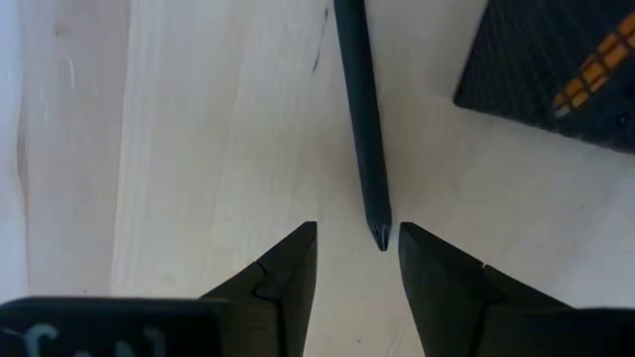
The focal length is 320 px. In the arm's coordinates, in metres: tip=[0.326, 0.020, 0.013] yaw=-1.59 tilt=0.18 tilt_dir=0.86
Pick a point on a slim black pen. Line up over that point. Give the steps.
Slim black pen: pixel (361, 118)
Spot straight below the gripper: (352, 218)
Error right in the image ≈ 0.002 m
Error up in the image ≈ 0.039 m
Image right, in the arm's axes = (cos(yaw), sin(yaw)) = (cos(-1.59), sin(-1.59)) = (-0.019, -1.000)
Image up, in the arm's axes = (-sin(yaw), cos(yaw)) = (1.000, -0.019)
Move = error right * image right + error up * image up = 0.002 * (-0.019, -1.000) + 0.039 * (1.000, -0.019) = (0.039, -0.003) m
Target = tip + move = (0.326, 0.020) + (0.039, -0.003) = (0.365, 0.017) m
Length of the move = sqrt(0.039^2 + (-0.003)^2) = 0.039 m
Lined up before the move (within 0.02 m)? 0.039 >= 0.02, so no
